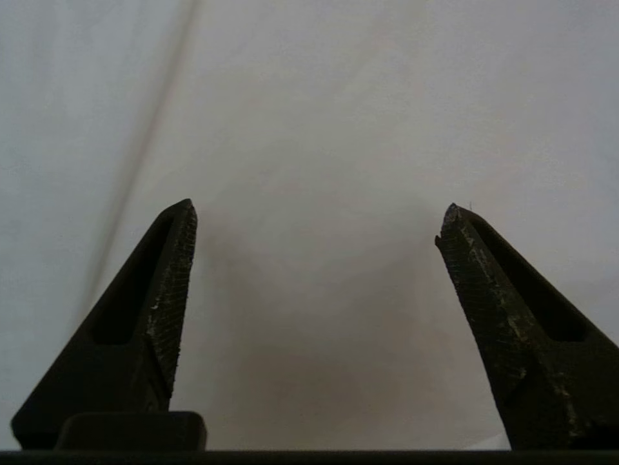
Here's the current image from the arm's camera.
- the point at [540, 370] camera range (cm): 7.4
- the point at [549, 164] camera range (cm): 15.7
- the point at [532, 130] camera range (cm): 15.8
